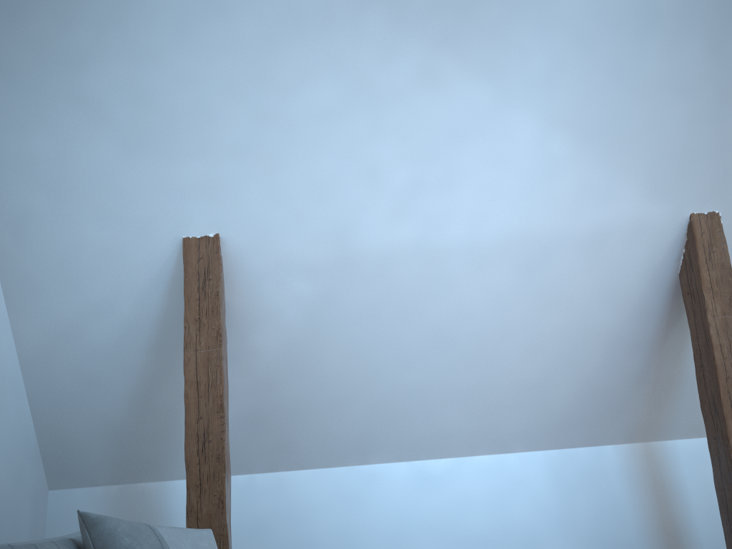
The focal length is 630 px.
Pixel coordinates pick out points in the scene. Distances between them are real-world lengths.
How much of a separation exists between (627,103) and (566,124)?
266 mm

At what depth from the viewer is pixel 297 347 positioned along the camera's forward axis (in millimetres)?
2858

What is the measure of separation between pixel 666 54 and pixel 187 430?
8.01ft

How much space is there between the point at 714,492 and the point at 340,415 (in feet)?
6.34

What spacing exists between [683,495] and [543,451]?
0.73m

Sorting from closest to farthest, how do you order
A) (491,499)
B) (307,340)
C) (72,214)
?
1. (72,214)
2. (307,340)
3. (491,499)

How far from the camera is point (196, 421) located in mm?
2486

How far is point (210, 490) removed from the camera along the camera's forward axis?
8.00ft

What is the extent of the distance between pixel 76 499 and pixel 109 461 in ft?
0.80

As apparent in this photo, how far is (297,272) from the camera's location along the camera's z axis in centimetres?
273

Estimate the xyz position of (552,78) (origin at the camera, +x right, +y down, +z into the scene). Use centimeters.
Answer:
(76, -79, 256)

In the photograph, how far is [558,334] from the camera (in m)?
2.98

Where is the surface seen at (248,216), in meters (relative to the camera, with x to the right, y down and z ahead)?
(-0.49, -0.24, 2.62)

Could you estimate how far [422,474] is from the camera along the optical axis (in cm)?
312

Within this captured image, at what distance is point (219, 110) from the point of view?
8.09ft

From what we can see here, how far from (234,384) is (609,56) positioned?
2124 millimetres

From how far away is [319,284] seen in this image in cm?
276

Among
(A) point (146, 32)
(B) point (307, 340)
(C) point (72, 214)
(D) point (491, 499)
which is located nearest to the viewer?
(A) point (146, 32)

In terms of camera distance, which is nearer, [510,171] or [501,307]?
[510,171]

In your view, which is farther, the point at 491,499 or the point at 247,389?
the point at 491,499

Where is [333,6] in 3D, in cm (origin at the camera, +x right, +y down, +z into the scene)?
(-12, -101, 238)

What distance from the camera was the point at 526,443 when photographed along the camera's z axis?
3.18 metres

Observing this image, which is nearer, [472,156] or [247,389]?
[472,156]
